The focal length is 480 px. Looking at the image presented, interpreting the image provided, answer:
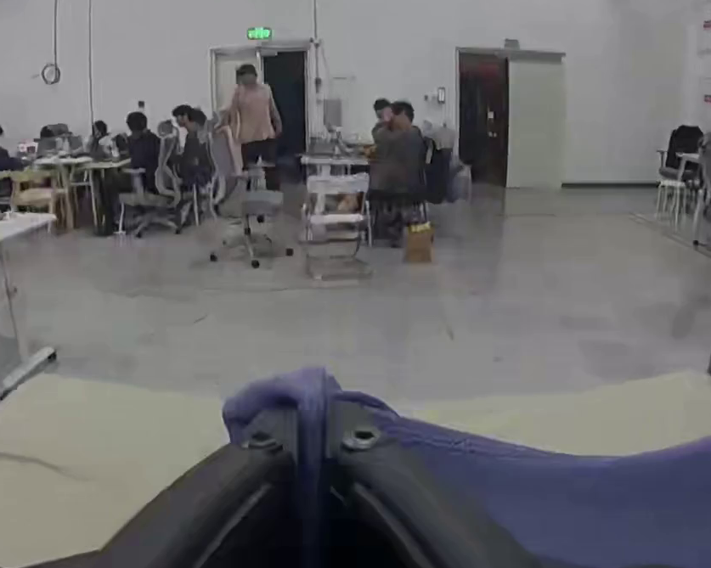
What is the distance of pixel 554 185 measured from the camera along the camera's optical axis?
22.741 feet

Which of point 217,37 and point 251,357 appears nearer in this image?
point 251,357

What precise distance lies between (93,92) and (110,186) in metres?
3.01

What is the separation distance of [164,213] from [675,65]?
7842 millimetres

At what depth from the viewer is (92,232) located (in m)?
4.46

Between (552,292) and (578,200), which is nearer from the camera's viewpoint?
(552,292)

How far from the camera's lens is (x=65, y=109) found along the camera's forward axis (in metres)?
6.17

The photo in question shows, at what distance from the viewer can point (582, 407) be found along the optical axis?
3.780 ft

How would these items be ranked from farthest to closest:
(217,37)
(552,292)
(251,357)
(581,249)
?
(217,37)
(581,249)
(552,292)
(251,357)

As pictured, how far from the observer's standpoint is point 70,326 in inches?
99.86

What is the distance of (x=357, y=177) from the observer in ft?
10.96

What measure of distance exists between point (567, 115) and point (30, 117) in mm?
8409

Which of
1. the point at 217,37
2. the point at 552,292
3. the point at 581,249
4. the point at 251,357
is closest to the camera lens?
the point at 251,357

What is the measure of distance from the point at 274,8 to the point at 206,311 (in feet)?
16.24

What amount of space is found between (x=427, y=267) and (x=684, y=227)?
3418 mm

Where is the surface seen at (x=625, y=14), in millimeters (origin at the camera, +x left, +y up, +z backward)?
(-4324, 3890, -5955)

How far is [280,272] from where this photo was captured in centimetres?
358.8

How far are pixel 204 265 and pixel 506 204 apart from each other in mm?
3976

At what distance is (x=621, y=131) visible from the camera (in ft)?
21.74

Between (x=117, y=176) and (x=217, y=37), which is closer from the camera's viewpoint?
(x=117, y=176)

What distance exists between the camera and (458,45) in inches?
241.34

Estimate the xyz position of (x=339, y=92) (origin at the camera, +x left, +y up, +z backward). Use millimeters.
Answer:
(196, 2647, -6325)

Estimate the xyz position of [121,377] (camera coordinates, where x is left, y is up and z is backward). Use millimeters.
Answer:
(1092, -480, -2111)
